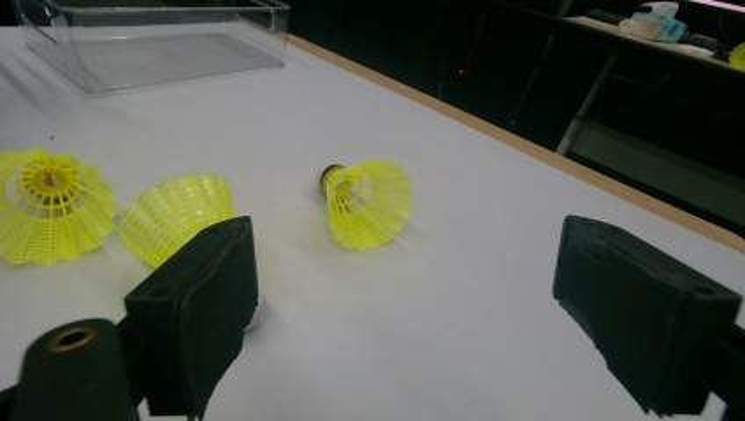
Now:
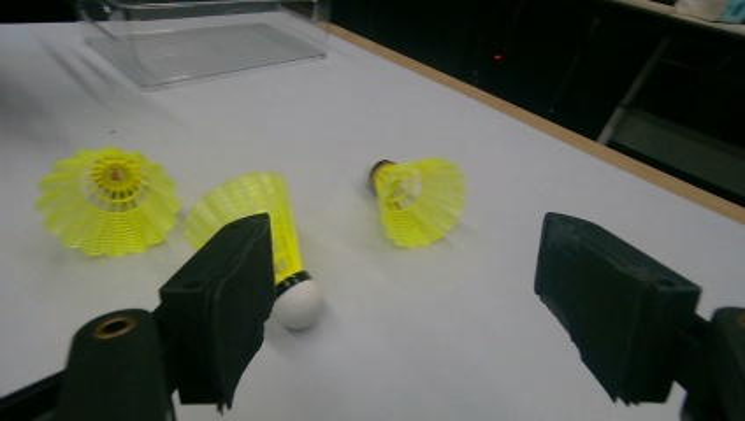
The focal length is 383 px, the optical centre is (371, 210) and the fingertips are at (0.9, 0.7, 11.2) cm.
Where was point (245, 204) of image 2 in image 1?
[182, 205]
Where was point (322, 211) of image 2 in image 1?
[269, 214]
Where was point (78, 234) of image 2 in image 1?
[2, 241]
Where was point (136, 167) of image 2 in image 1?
[72, 172]
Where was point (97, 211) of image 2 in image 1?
[26, 217]
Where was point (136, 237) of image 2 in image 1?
[69, 244]
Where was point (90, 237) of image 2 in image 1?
[17, 244]
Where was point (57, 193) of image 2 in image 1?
out of view
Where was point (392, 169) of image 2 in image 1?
[340, 172]
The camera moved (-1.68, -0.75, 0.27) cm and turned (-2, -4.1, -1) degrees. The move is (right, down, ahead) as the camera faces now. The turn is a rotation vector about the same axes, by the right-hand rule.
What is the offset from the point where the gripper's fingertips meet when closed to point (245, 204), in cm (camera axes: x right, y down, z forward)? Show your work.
Match in image 1: (182, 205)
Lens distortion: small
With the camera's turn undone = (182, 205) rotated by (2, 4.1, 1) degrees = (215, 189)
Disparity in x = 215 − 245 = -30 px
Pixels from centre = 215 − 371 = -156 px
Depth = (focal length × move right − pixels from centre × move ahead) ÷ disparity = (383 × (-1.68) − (-156) × 0.27) ÷ (-30) = (-643.44 − (-42.12)) ÷ (-30) = -601.32 ÷ (-30) = 20.0 cm
Right of the camera = (x − centre x) × depth ÷ focal length = (245 − 371) × 20.0 ÷ 383 = -6.6 cm
Down from the camera = (y − centre y) × depth ÷ focal length = (204 − 210) × 20.0 ÷ 383 = -0.3 cm
From the fingertips = (right, down, depth) − fingertips = (-6.6, -0.3, 20.0) − (0.9, 0.7, 11.2) = (-7.5, -1.0, 8.8) cm
Between the fingers? no
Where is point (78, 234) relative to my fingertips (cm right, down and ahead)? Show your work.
Match in image 1: (2, 241)
Lens distortion: small
With the camera's turn undone = (2, 241) rotated by (2, 4.1, 1) degrees = (52, 220)
Disparity in x = 52 − 78 = -26 px
Pixels from centre = 52 − 371 = -319 px
Depth = (focal length × move right − pixels from centre × move ahead) ÷ disparity = (383 × (-1.68) − (-319) × 0.27) ÷ (-26) = (-643.44 − (-86.13)) ÷ (-26) = -557.31 ÷ (-26) = 21.4 cm
Right of the camera ≈ -16.6 cm
Down from the camera ≈ 1.4 cm
From the fingertips = (right, down, depth) − fingertips = (-16.6, 1.4, 21.4) − (0.9, 0.7, 11.2) = (-17.5, 0.7, 10.2) cm
Between the fingers? no
